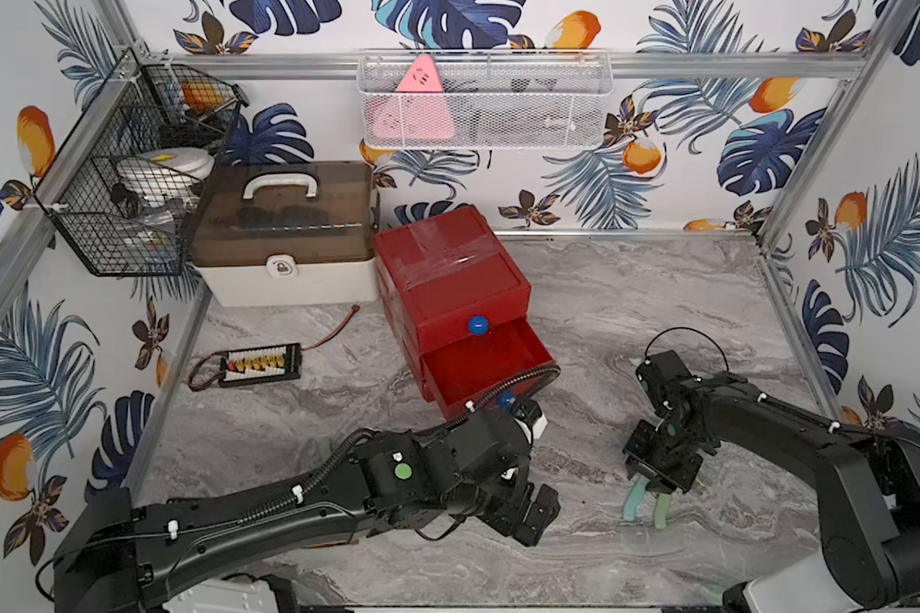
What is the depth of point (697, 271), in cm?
118.6
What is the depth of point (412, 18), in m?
0.912
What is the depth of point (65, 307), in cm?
79.3
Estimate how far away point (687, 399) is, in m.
0.683
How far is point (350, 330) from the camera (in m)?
1.084
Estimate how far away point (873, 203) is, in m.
0.955
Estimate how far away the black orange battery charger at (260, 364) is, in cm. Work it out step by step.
Actual size ≈ 14.2 cm
Opposite edges: (219, 370), (300, 359)
Apparent size = √((300 - 219)² + (370 - 359)²) = 82 px
Focal length ≈ 580 px
Depth = focal length × actual size / apparent size = 580 × 14.2 / 82 = 100.4 cm
